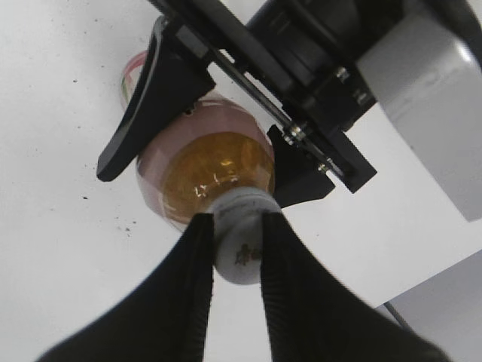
**Question:** to point at the bottle at (204, 161) how must the gripper move in left right and up down
Give it in centimeters.
**Answer:** 1.2 cm left, 2.1 cm up.

**Question:** Please estimate how far the bottle at (204, 161) lies ahead of the gripper tips along its pointing axis. Give it in centimeters.
**Answer:** 2.0 cm.

**Question:** What's the depth to the white cap at (239, 250)? Give it in centimeters.
**Answer:** 11.1 cm.

